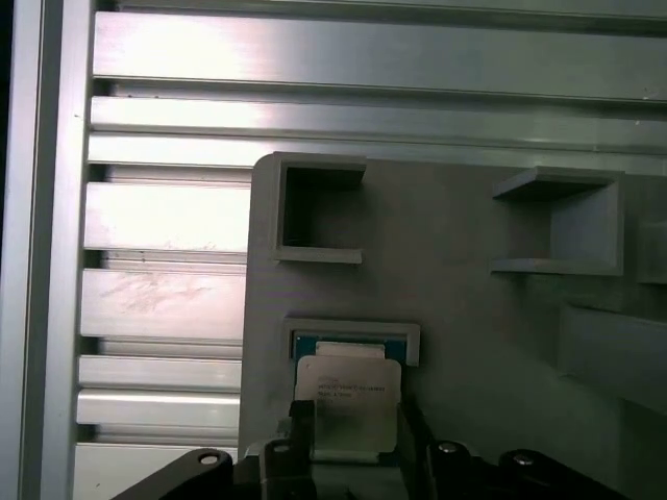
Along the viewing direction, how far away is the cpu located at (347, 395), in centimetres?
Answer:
Approximately 16.6 centimetres.
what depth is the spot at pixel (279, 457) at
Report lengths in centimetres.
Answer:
Approximately 10.6 centimetres.
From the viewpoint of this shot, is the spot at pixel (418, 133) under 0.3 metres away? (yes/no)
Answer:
Yes.
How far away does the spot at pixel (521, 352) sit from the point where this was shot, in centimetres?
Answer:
Approximately 18.4 centimetres.
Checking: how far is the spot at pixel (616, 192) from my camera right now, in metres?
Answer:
Approximately 0.146 metres.
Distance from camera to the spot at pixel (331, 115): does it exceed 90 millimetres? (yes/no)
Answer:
Yes.
